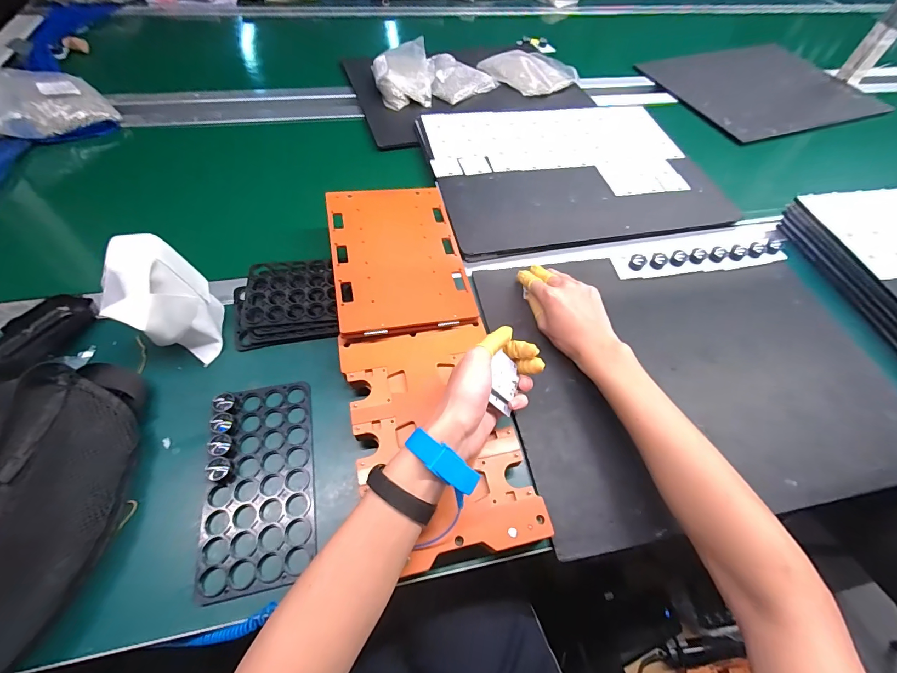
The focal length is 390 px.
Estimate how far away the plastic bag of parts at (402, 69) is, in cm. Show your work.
Edge pixels: (407, 41), (426, 107)
Real size ≈ 14.1 cm
Apparent size = √((426 - 407)² + (107 - 41)²) = 69 px
Distance = focal length × real size / apparent size = 390 × 14.1 / 69 = 79.7 cm
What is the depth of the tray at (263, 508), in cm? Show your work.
Edge pixels: (253, 389), (253, 594)
Real size ≈ 20.4 cm
Apparent size = 594 - 389 = 205 px
Distance = focal length × real size / apparent size = 390 × 20.4 / 205 = 38.8 cm
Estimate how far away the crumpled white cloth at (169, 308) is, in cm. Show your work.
Edge pixels: (103, 262), (223, 323)
Real size ≈ 14.5 cm
Apparent size = √((223 - 103)² + (323 - 262)²) = 135 px
Distance = focal length × real size / apparent size = 390 × 14.5 / 135 = 41.9 cm
